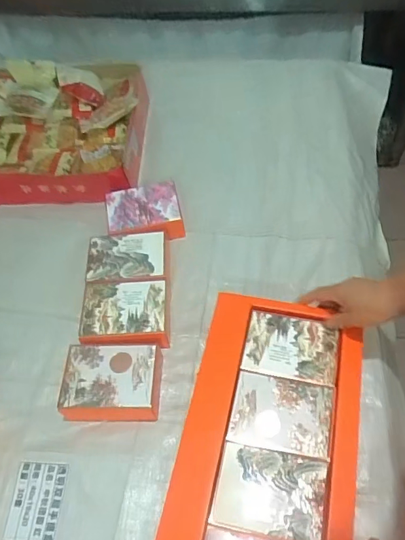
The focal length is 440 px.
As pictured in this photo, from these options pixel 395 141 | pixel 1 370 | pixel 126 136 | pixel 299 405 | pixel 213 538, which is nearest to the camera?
pixel 213 538

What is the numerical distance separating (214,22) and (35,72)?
0.574 metres

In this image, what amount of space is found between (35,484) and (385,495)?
0.445 m

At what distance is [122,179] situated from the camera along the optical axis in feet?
2.604

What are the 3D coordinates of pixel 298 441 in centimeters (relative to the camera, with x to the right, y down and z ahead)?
(11.8, 21.3, 53.1)

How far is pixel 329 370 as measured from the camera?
583 millimetres

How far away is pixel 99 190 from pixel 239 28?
767 millimetres

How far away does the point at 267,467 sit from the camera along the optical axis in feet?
1.676

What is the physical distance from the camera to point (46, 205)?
32.92 inches

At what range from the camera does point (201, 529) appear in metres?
0.474

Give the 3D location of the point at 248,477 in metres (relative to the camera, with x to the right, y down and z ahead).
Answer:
(0.055, 0.246, 0.505)

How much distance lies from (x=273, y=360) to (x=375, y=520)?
0.744 feet

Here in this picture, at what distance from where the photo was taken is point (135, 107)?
876 millimetres

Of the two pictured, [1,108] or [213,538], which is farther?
[1,108]

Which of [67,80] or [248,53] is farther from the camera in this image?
[248,53]

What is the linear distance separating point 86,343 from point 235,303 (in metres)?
0.224

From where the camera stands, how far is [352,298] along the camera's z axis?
57.7 centimetres

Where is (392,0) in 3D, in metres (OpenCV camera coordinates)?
(0.495, -0.694, 1.193)

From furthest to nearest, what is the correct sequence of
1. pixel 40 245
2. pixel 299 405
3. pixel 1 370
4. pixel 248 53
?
pixel 248 53 → pixel 40 245 → pixel 1 370 → pixel 299 405

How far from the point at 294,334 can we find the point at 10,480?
425 mm

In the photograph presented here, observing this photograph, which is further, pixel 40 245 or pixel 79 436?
pixel 40 245

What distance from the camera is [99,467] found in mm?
564

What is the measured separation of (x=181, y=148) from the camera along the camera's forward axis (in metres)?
0.948
